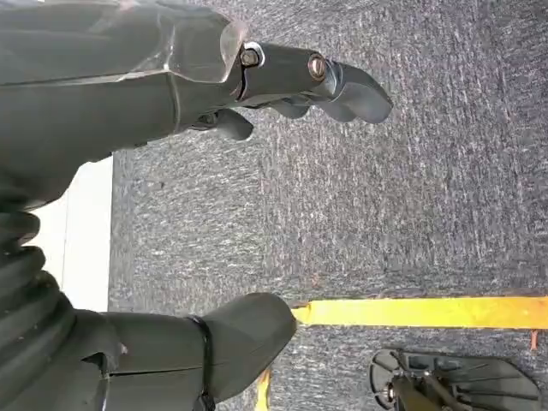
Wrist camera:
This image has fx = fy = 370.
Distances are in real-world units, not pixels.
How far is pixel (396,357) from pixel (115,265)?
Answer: 794 mm
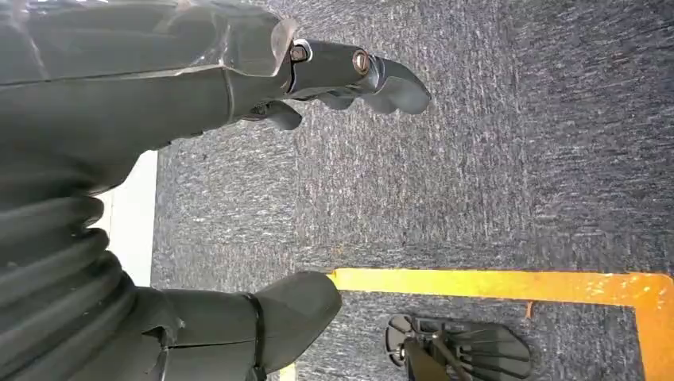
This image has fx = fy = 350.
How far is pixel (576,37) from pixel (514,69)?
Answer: 89 mm
